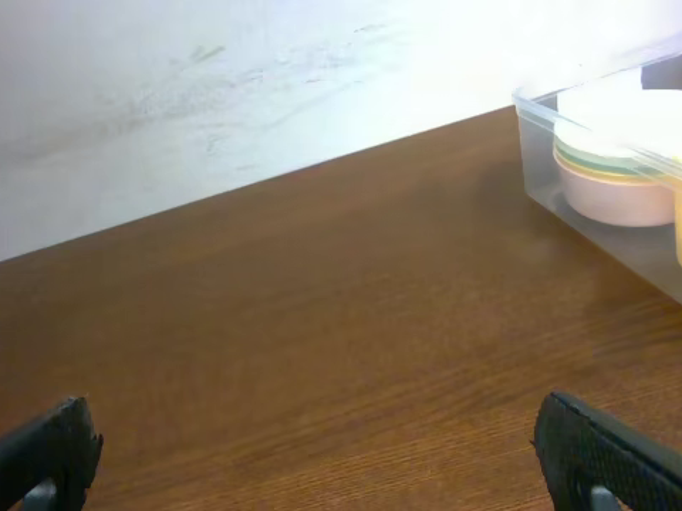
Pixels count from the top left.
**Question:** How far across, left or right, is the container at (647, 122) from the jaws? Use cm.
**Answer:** 25.7 to the right

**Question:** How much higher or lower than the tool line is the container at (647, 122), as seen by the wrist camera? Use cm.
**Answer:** 0.8 up

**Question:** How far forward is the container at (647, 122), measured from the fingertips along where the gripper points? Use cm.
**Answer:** 30.2

